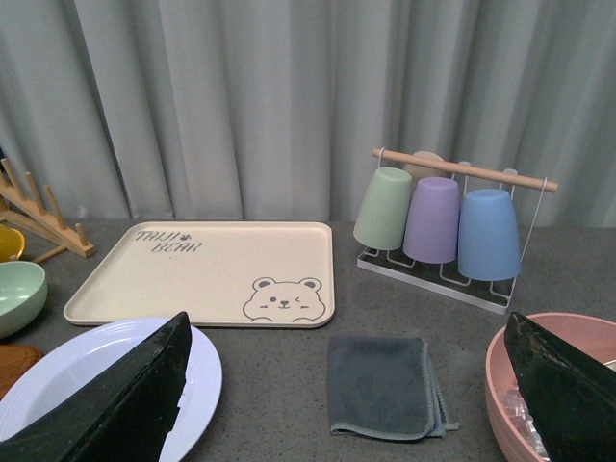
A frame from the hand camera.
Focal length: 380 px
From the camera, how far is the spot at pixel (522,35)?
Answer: Roughly 23.6 inches.
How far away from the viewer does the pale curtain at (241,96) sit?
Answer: Roughly 26.0 inches.
